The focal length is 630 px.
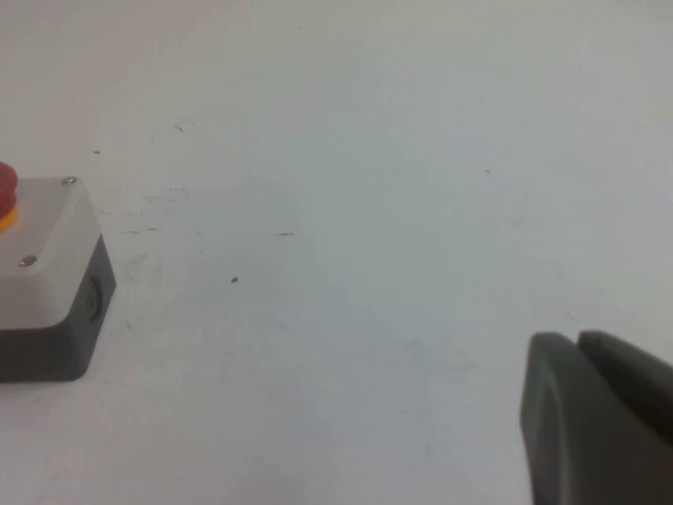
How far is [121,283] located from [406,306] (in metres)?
0.153

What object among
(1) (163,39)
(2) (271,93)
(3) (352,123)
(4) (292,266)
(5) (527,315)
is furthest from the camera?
(1) (163,39)

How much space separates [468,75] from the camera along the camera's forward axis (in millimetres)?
534

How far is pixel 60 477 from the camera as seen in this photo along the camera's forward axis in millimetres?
255

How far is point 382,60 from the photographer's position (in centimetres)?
56.6

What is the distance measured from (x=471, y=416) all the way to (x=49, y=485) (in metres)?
0.172

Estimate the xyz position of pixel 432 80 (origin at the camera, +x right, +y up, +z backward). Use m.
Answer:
(0.087, 0.149, -0.529)

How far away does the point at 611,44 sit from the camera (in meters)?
0.575

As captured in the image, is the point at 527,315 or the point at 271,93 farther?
the point at 271,93

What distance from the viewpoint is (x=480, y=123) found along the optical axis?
1.541ft

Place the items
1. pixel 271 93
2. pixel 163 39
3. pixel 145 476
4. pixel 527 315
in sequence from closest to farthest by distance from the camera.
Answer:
pixel 145 476, pixel 527 315, pixel 271 93, pixel 163 39

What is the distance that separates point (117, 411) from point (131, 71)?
1.225ft

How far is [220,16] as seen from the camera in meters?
0.664

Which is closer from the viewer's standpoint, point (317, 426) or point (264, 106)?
point (317, 426)

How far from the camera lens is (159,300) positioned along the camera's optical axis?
0.332 meters

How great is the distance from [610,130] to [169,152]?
1.024ft

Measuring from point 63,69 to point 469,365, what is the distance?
45.9 centimetres

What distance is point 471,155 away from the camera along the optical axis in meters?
0.435

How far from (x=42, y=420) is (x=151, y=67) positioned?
0.376m

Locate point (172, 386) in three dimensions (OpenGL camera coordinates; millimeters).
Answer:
(-70, -58, -288)

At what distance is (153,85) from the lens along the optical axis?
538 mm

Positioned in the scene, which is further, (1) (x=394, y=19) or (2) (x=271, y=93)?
(1) (x=394, y=19)

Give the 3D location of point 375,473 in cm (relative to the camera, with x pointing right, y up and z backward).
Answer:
(1.9, -8.4, -25.0)
